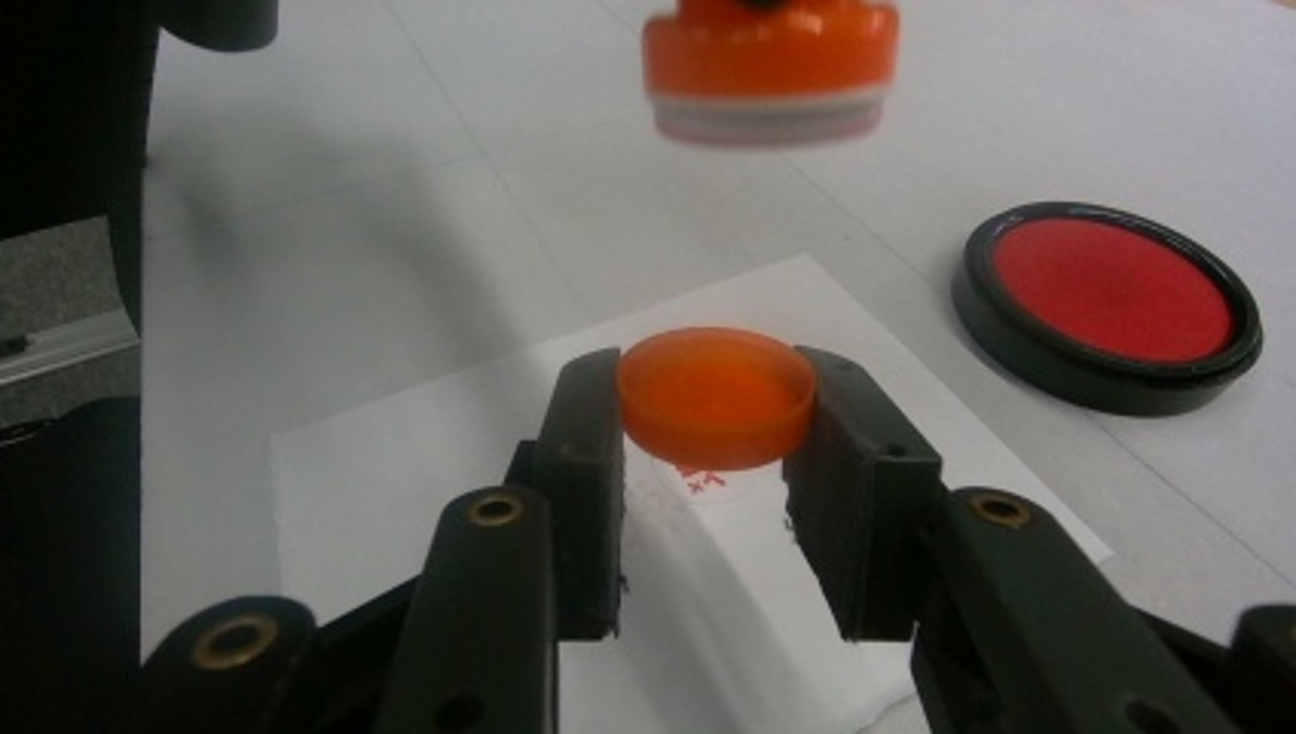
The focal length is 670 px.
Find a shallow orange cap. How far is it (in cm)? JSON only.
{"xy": [713, 383], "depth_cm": 8.0}
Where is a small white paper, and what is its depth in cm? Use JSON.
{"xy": [725, 662], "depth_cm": 11.9}
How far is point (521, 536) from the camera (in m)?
0.061
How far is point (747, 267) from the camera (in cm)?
19.1
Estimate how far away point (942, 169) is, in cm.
22.5
